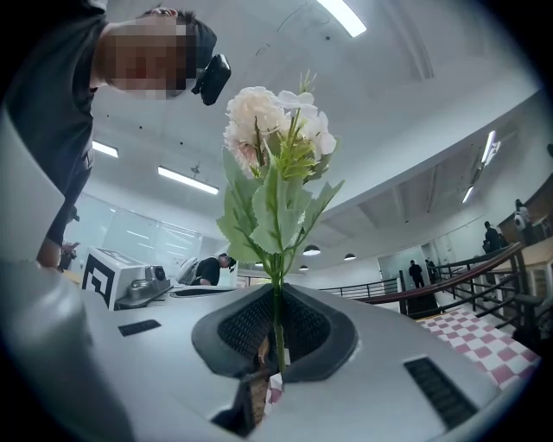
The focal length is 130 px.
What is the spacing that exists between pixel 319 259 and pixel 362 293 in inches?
110.96

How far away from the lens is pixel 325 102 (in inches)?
68.94

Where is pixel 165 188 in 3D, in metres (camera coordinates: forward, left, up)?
(2.924, 3.084, 0.863)

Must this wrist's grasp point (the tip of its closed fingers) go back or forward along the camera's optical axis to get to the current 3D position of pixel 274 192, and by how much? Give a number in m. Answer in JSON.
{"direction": "back", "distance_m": 0.021}

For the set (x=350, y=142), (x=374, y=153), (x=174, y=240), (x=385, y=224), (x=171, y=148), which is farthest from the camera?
(x=385, y=224)

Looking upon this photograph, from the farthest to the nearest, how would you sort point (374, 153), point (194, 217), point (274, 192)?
point (194, 217) > point (374, 153) > point (274, 192)

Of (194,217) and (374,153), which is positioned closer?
(374,153)

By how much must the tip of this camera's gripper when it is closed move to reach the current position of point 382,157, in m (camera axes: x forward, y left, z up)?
(1.240, -1.413, 0.878)

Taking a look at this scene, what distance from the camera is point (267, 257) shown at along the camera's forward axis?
9.6 cm

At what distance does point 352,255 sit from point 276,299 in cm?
592.3

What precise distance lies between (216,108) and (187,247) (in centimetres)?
330.1

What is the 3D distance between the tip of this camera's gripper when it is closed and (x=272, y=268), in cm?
2.0

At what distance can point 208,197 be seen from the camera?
11.381 feet

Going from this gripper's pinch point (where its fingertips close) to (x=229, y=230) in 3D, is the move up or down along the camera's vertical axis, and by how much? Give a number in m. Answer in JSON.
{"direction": "up", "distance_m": 0.044}

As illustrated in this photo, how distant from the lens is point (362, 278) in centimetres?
513.0

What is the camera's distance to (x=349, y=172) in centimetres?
172.8

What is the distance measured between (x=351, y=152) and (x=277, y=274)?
2.36 metres

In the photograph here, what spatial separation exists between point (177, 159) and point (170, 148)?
1.055 ft

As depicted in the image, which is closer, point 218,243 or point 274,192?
point 274,192

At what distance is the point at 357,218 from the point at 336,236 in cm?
145.0

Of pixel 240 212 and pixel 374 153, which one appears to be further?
pixel 374 153

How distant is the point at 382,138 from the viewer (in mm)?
1381

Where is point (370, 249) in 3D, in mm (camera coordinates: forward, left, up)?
(5246, -4397, -1425)

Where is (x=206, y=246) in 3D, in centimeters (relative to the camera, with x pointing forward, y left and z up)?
(345.1, 200.0, -77.7)

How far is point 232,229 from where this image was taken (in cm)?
9.8

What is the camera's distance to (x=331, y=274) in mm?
6226

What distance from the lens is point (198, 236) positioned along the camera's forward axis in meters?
3.29
